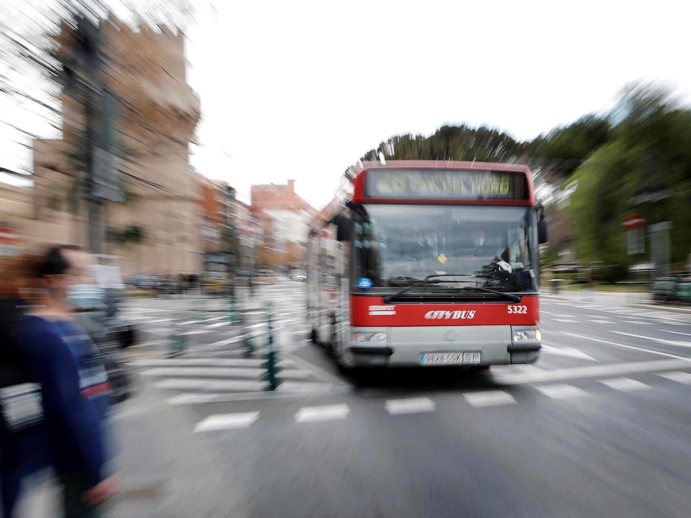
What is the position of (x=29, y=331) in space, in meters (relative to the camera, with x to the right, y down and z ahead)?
(-1.17, 0.27, 1.95)

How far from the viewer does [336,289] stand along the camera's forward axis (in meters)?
7.63

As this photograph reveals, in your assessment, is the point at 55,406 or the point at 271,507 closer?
the point at 55,406

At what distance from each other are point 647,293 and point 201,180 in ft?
95.5

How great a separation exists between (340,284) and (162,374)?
386 centimetres

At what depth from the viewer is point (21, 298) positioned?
2001mm

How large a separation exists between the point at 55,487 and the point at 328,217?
671 centimetres

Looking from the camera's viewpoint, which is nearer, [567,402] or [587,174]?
[567,402]

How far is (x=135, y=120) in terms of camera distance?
381 inches

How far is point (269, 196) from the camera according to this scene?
26.4 meters

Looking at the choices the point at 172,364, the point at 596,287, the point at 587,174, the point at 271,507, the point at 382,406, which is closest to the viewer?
the point at 271,507

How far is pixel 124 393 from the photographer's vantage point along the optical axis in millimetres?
5607

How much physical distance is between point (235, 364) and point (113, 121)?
473cm

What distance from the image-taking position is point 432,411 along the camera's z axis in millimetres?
5636

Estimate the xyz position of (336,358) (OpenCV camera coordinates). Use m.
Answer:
(-0.16, 1.74, 9.07)

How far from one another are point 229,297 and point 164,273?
51.1 ft

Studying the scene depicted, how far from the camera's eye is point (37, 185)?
7.51 metres

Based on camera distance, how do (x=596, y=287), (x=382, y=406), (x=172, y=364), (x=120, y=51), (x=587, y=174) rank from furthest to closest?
(x=596, y=287) → (x=587, y=174) → (x=172, y=364) → (x=120, y=51) → (x=382, y=406)

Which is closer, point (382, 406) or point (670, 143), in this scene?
point (382, 406)

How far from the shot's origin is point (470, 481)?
11.9ft

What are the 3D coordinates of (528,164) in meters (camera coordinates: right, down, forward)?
(12.01, -6.22, 33.81)

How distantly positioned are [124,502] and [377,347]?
3370 mm

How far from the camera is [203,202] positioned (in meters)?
16.1
